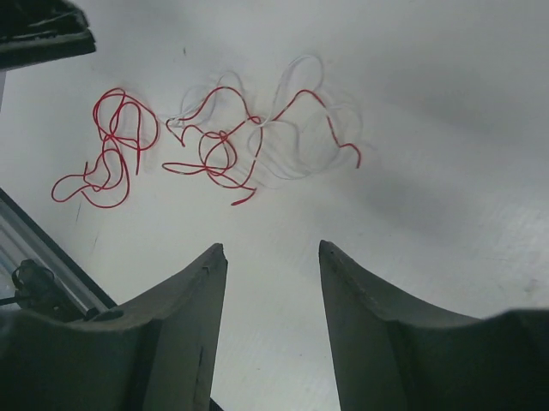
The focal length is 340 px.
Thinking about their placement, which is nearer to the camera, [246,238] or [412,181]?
[412,181]

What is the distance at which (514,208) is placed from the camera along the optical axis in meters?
0.185

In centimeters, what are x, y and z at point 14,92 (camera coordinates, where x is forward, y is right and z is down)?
(43.1, -34.0, -15.4)

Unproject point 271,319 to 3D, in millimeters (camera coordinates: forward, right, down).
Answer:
(269, -3, 88)

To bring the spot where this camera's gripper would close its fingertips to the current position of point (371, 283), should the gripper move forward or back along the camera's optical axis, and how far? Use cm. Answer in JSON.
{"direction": "back", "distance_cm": 5.4}

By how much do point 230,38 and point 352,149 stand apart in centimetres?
13.5

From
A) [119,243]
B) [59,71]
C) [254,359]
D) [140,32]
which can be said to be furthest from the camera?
[59,71]

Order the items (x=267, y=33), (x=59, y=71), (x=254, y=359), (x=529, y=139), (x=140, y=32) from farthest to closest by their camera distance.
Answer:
(x=59, y=71) > (x=140, y=32) > (x=254, y=359) > (x=267, y=33) > (x=529, y=139)

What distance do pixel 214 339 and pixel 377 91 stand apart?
0.179m

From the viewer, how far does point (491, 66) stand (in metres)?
0.184

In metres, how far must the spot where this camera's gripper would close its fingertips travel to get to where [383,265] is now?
0.105

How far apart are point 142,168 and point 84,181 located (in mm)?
98

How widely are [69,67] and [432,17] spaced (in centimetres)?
36.7

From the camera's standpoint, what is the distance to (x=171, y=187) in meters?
0.309

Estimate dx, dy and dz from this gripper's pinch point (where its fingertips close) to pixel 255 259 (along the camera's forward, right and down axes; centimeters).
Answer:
(12.2, -1.5, 2.2)

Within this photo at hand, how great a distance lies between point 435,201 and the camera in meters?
0.204

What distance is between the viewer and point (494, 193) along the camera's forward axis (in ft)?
0.620

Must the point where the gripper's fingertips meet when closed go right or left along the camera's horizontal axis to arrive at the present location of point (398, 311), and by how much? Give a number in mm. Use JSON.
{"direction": "right", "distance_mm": 29}

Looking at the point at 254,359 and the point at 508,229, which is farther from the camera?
the point at 254,359

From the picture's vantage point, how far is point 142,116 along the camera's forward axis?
1.044 feet

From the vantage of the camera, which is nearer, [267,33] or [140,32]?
[267,33]

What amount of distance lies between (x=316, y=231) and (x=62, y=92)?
341mm

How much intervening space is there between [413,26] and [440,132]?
0.067 metres

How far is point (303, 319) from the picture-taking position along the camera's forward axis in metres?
0.255

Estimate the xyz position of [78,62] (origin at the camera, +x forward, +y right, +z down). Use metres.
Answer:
(0.360, -0.214, -0.161)

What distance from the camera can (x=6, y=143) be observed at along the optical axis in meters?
0.452

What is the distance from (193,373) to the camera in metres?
0.089
